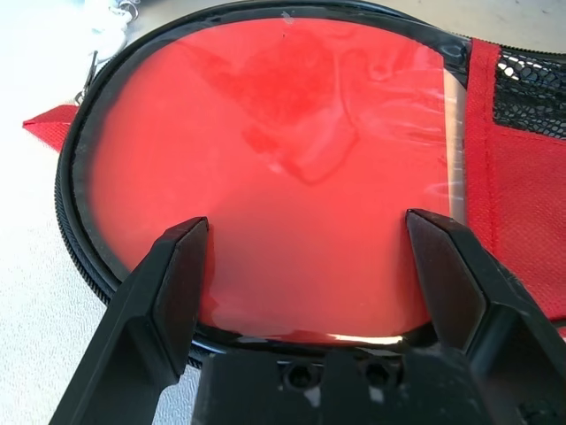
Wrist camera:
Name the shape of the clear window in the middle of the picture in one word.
Rounded

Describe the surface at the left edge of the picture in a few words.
A pale, lightly textured surface.

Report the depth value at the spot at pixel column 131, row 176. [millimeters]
137 millimetres

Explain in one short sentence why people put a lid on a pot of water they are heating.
A lid traps heat and steam, so the water boils sooner.

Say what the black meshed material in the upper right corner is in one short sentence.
It is a piece of black netting on a red fabric case.

